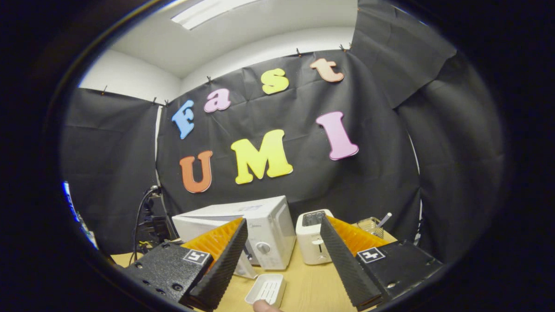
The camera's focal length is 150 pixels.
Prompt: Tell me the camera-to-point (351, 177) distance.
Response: Roughly 74.3 cm

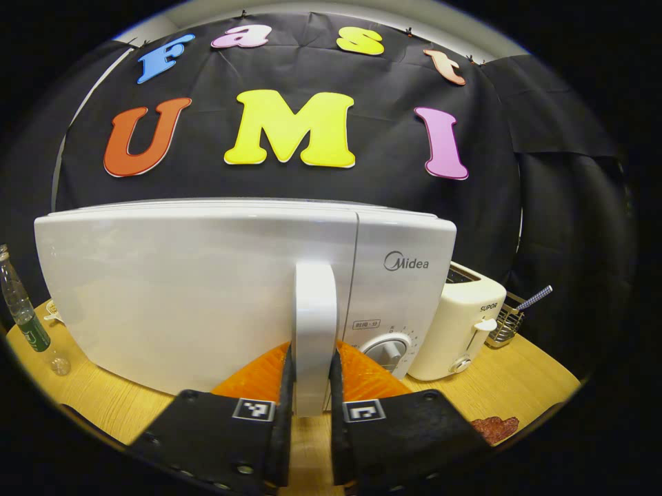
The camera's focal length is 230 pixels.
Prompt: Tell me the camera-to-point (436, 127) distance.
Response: Roughly 53.5 cm

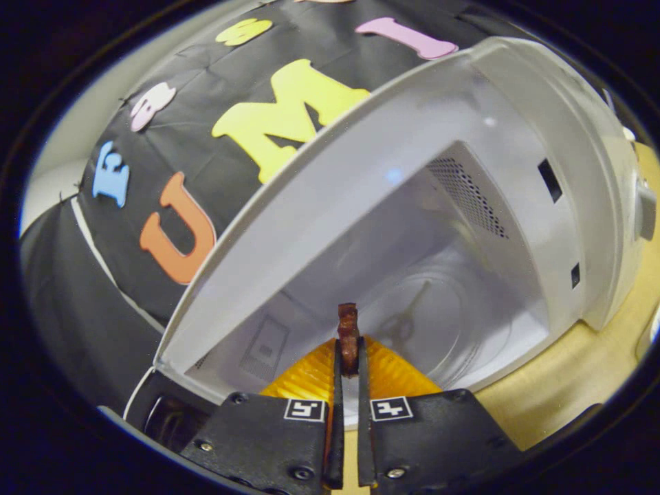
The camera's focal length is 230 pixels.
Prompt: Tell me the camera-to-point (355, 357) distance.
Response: Roughly 10.6 cm

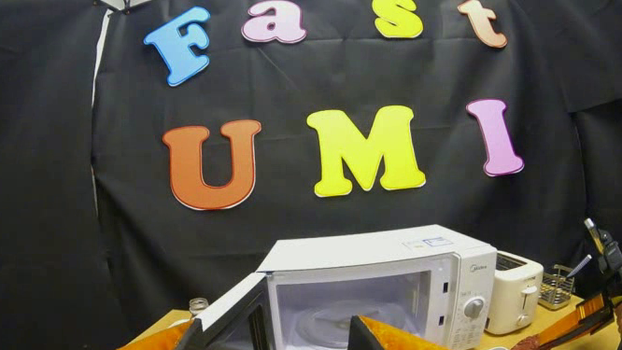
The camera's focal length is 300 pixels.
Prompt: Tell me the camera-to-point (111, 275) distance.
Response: Roughly 71.2 cm

